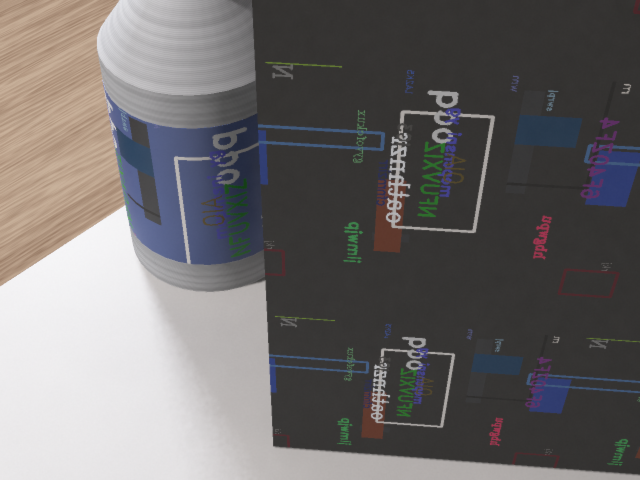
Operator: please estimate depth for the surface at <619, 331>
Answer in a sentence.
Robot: The camera depth at the surface at <619, 331> is 0.274 meters.
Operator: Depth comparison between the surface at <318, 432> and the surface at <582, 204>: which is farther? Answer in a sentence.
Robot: Checking the surface at <318, 432> against the surface at <582, 204>, the farther from the camera turns out to be the surface at <318, 432>.
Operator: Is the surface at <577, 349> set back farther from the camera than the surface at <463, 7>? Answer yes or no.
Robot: yes
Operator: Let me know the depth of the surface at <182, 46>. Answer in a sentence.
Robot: The z-distance from the camera to the surface at <182, 46> is 0.309 meters.
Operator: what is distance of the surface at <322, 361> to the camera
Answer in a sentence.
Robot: Looking through the camera, the surface at <322, 361> is about 0.295 meters away.
